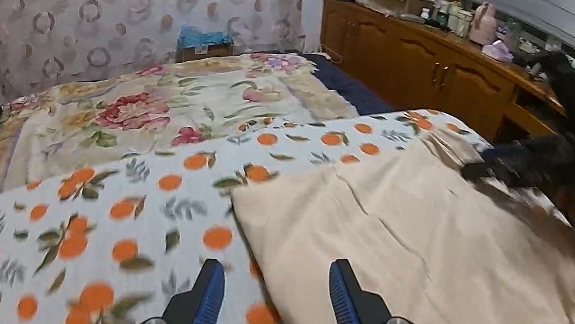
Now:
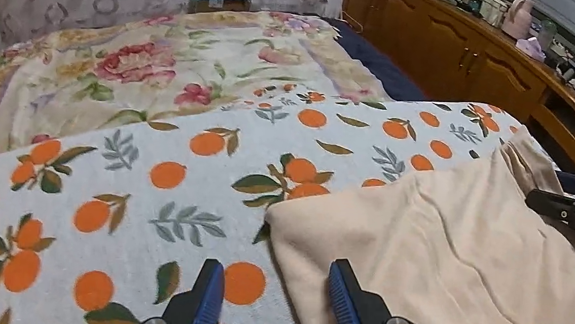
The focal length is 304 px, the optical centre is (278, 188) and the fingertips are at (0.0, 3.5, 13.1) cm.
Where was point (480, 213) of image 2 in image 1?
[392, 187]
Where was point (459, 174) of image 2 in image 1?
[378, 161]
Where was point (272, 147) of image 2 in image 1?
[238, 160]
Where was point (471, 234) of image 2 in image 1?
[381, 200]
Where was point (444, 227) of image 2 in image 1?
[356, 198]
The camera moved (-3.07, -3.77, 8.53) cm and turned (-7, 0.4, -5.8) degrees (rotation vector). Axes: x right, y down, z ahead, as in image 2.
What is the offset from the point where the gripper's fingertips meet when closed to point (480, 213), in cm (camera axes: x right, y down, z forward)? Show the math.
Match in image 1: (392, 187)
Lens distortion: too large to triangulate
Depth by eye: about 16.2 cm
Right of the camera: about 12.8 cm
Down from the camera: about 1.5 cm
Offset = (right, down, depth) - fingertips = (12.8, 1.5, 16.2) - (0.0, 3.5, 13.1) = (12.8, -2.0, 3.1) cm
Between the fingers? no
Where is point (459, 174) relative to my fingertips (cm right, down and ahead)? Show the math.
Match in image 1: (378, 161)
Lens distortion: too large to triangulate
Depth by eye: about 18.6 cm
Right of the camera: about 12.7 cm
Down from the camera: about -1.0 cm
Offset = (right, down, depth) - fingertips = (12.7, -1.0, 18.6) - (0.0, 3.5, 13.1) = (12.7, -4.5, 5.5) cm
Between the fingers? no
